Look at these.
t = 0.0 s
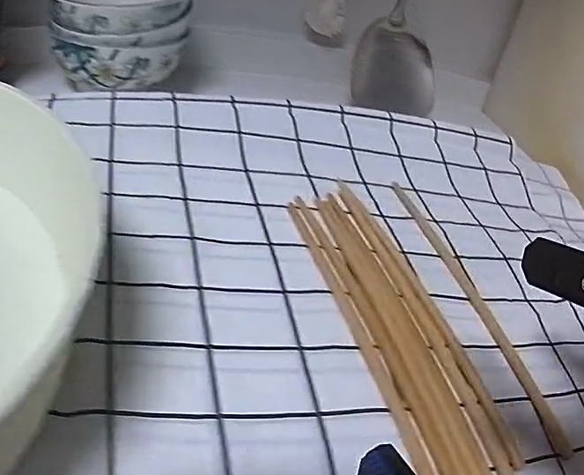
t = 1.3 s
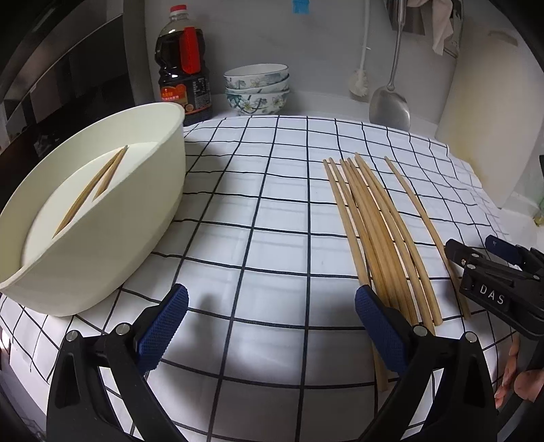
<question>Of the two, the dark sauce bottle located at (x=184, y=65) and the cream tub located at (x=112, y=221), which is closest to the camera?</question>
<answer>the cream tub</answer>
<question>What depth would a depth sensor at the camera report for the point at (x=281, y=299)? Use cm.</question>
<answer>roughly 13.3 cm</answer>
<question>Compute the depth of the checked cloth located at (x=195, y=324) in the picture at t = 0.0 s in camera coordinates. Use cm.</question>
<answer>roughly 26.0 cm</answer>
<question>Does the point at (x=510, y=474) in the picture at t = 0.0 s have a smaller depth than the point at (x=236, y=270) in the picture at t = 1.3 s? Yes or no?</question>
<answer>no</answer>
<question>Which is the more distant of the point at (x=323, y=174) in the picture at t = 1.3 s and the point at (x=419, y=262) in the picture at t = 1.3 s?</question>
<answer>the point at (x=323, y=174) in the picture at t = 1.3 s</answer>
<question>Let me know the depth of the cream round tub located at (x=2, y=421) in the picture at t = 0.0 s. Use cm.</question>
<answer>roughly 11.4 cm</answer>
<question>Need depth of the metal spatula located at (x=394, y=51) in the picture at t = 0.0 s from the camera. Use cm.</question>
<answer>roughly 48.6 cm</answer>
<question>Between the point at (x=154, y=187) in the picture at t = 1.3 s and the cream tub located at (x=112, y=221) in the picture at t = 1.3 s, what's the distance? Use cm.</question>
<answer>roughly 3.8 cm</answer>
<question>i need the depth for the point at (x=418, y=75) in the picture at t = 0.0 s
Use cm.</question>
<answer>roughly 50.4 cm</answer>
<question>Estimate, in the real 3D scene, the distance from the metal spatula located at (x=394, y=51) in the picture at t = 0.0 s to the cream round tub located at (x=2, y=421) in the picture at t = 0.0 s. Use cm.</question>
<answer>roughly 46.5 cm</answer>
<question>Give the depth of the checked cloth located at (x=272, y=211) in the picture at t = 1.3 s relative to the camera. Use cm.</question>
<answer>roughly 18.8 cm</answer>
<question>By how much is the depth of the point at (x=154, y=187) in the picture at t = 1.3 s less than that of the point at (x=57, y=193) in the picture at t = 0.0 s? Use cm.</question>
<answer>10.9 cm</answer>
